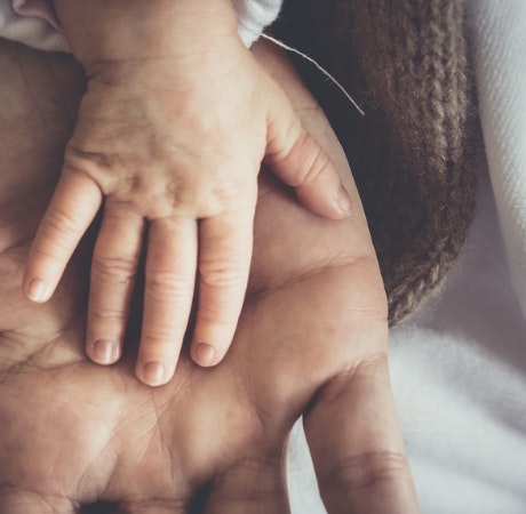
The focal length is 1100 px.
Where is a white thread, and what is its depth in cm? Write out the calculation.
Position in the image: (317, 66)
Edge pixels: (263, 33), (364, 112)
Size in pixels = sqrt((364 - 263)**2 + (112 - 33)**2) = 128 px
True size ~ 2.7 cm
Distance from the camera = focal length * true size / size in pixels = 1100 * 2.7 / 128 = 23.2 cm
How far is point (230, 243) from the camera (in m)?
0.214
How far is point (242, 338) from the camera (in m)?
0.220
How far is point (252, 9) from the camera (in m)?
0.227
